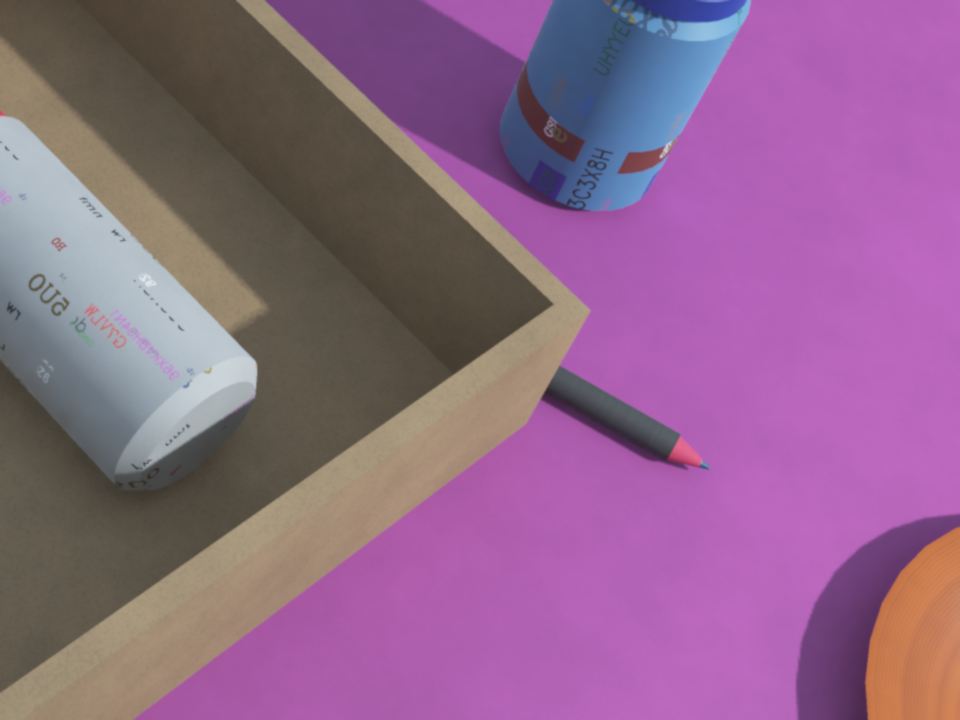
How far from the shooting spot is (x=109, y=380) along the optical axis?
587 millimetres

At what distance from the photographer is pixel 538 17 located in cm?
84.0

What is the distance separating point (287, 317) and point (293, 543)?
14.2cm

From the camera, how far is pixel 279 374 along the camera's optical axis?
2.215 ft

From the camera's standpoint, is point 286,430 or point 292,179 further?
point 292,179

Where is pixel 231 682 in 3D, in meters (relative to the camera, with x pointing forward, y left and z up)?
(0.601, 0.083, -0.108)

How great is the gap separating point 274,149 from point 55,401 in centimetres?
15.8

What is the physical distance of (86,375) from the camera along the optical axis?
1.935 feet

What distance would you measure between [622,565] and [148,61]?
284 mm

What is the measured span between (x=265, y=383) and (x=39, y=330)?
10.2 centimetres

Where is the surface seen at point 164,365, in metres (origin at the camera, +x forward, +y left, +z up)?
(0.587, 0.103, -0.002)

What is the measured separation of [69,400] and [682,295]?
282mm

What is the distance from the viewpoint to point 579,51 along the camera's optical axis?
0.710 meters

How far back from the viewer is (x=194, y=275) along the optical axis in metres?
0.690

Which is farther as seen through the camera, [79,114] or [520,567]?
[79,114]

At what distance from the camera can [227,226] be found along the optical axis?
2.325ft

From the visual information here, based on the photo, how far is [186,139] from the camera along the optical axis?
2.390ft

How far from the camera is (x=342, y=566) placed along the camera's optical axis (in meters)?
0.639

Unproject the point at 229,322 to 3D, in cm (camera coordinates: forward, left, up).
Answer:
(68.2, 9.5, 1.4)
